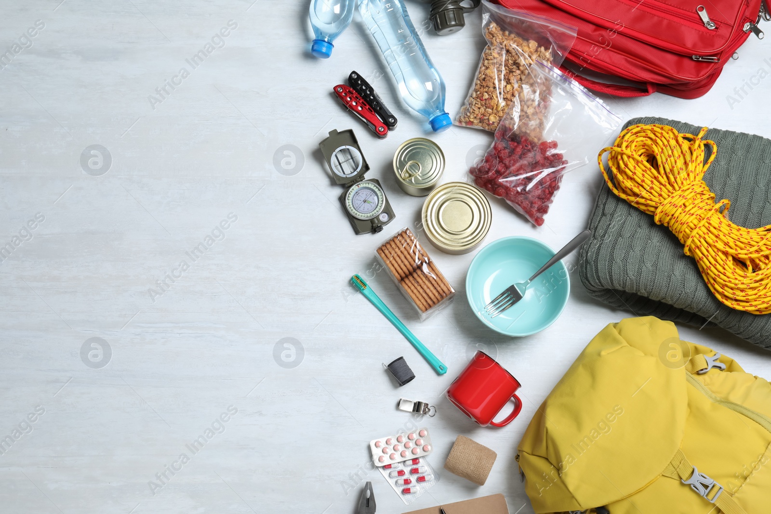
Q: How long does the metal fork at <522, 286> measure from end to end? (in mm)
A: 175 mm.
Q: Tell me the distance from the viewpoint to the red enamel mug at <485, 390>. (in mm)
A: 813 mm.
Q: What's the real length of the teal toothbrush at <399, 324>, longest dimension? (in mm)
A: 185 mm.
Q: How much jaw opening does the red enamel mug at <485, 390> require? (in mm)
A: 78 mm.
Q: Can I get the width of the mint ceramic bowl at <516, 270>? (in mm)
A: 141 mm.
Q: Before I pick it up, is the tin can at <457, 217> wider than 40 mm? Reply YES or NO.
A: YES.
Q: For the log: distance between the metal fork at <522, 286> and the red enamel mug at <485, 390>? (in mm)
A: 146 mm.
